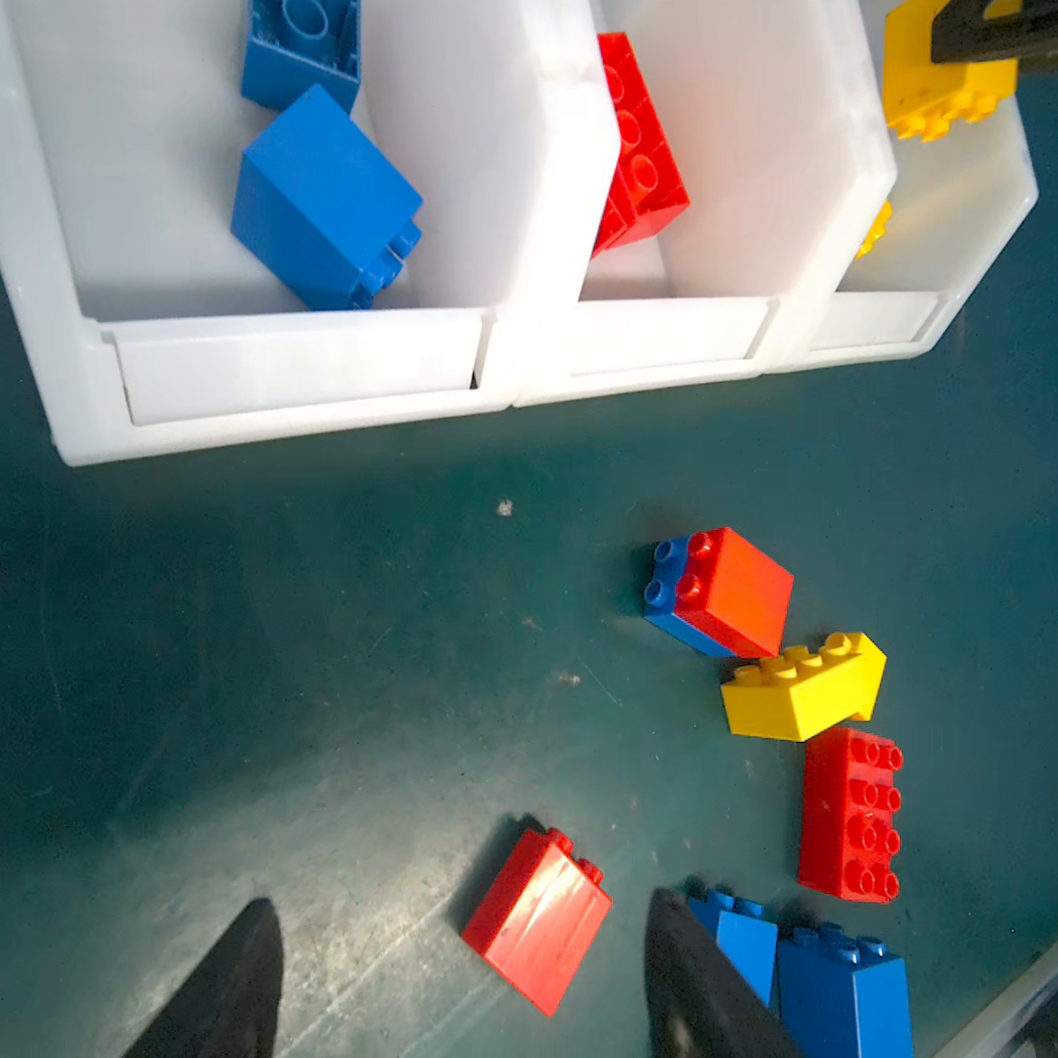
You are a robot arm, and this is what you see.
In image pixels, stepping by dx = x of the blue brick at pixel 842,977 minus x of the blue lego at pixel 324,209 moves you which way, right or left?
right
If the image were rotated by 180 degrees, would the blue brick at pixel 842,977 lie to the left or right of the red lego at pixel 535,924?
left
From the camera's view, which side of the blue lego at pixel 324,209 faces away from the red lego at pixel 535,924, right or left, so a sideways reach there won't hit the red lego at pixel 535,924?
left
